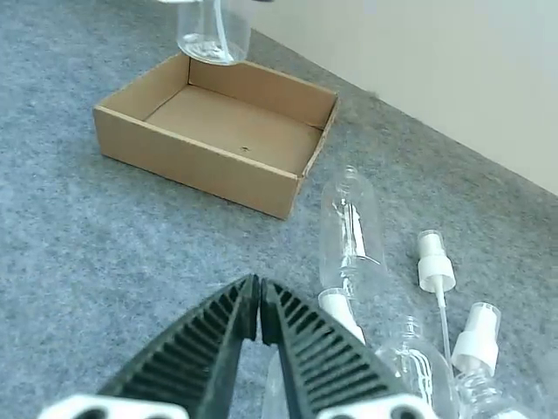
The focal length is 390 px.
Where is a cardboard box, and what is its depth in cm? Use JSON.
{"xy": [237, 133], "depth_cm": 35.8}
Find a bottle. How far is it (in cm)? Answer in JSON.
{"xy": [411, 357], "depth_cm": 23.1}
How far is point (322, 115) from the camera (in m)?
0.380
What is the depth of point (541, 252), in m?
0.328
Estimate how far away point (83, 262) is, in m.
0.230
